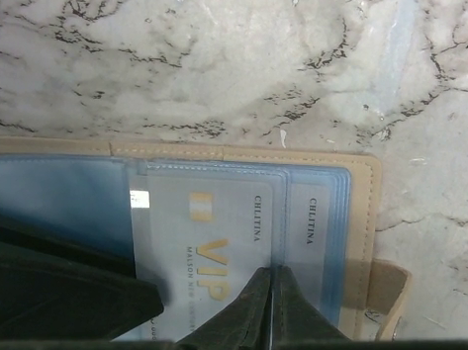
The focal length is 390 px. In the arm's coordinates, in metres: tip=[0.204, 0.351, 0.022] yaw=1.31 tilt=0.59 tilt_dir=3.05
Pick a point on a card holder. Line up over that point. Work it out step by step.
Card holder: at (362, 233)
Where the gripper would land: (278, 265)
Error right in the picture ≈ 0.033 m
Error up in the picture ≈ 0.015 m
Picture right, in the arm's axes = (cos(yaw), sin(yaw)) = (cos(1.31), sin(1.31)) = (0.258, 0.966)
Picture up, in the arm's axes = (-sin(yaw), cos(yaw)) = (-0.966, 0.258)
Move = error right × picture right + error up × picture up = 0.033 × (0.258, 0.966) + 0.015 × (-0.966, 0.258) = (-0.006, 0.036) m
Target = tip + move = (0.204, 0.351) + (-0.006, 0.036) = (0.198, 0.387) m
Distance to move = √((-0.006)² + 0.036²) = 0.036 m
Already lined up (within 0.02 m)? 0.036 ≥ 0.02, so no
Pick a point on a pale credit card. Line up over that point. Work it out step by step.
Pale credit card: at (204, 243)
Where the gripper would land: (278, 265)
Error right in the picture ≈ -0.029 m
Error up in the picture ≈ 0.011 m
Picture right, in the arm's axes = (cos(yaw), sin(yaw)) = (cos(1.31), sin(1.31)) = (0.258, 0.966)
Picture up, in the arm's axes = (-sin(yaw), cos(yaw)) = (-0.966, 0.258)
Move = error right × picture right + error up × picture up = -0.029 × (0.258, 0.966) + 0.011 × (-0.966, 0.258) = (-0.018, -0.025) m
Target = tip + move = (0.204, 0.351) + (-0.018, -0.025) = (0.186, 0.326) m
Distance to move = √((-0.018)² + (-0.025)²) = 0.031 m
Already lined up (within 0.02 m)? 0.031 ≥ 0.02, so no
